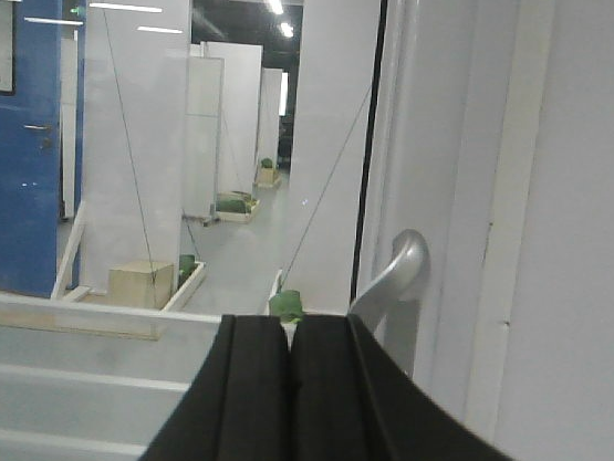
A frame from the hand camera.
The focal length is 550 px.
(1) How far is the surface at <486, 52> to the surface at <555, 143>?
A) 6.5 cm B) 9.9 cm
Solution: B
(2) the surface at <408, 192> further from lens than the surface at <361, 370>
A) Yes B) No
Solution: A
(3) Who is nearer to the camera, the surface at <381, 422> or the surface at <486, 52>?
A) the surface at <381, 422> B) the surface at <486, 52>
Solution: A
(4) Quick one: depth of the surface at <533, 275>?
A) 12.6 cm B) 49.6 cm C) 25.0 cm
Solution: B
(5) From where this photo was taken, how far away is the surface at <555, 143>?
A) 47.8 cm B) 32.0 cm
Solution: A
